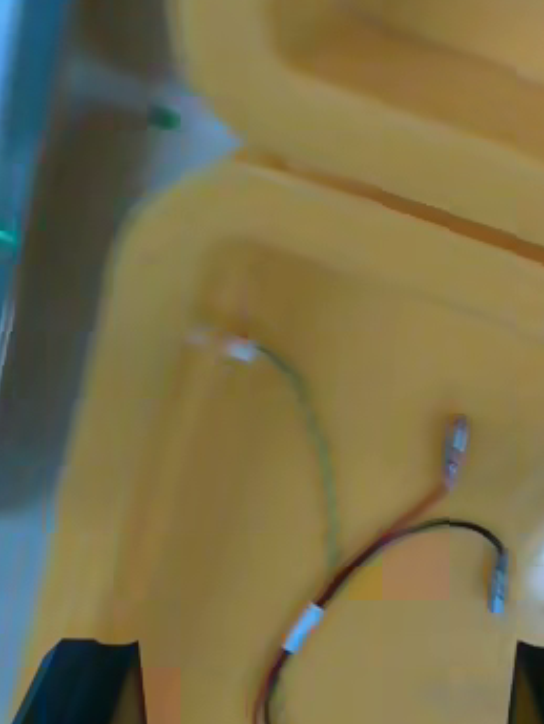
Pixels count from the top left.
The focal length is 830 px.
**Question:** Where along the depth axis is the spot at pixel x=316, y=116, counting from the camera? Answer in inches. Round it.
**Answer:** 5 inches.

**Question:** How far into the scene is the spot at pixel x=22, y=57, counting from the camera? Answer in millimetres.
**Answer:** 178 millimetres.

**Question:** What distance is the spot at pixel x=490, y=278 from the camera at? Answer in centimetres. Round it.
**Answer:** 15 centimetres.

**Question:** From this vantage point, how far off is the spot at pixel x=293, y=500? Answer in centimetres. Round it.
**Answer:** 26 centimetres.

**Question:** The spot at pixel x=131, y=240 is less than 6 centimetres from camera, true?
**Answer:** No.

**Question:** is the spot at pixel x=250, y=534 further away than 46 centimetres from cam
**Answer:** No.

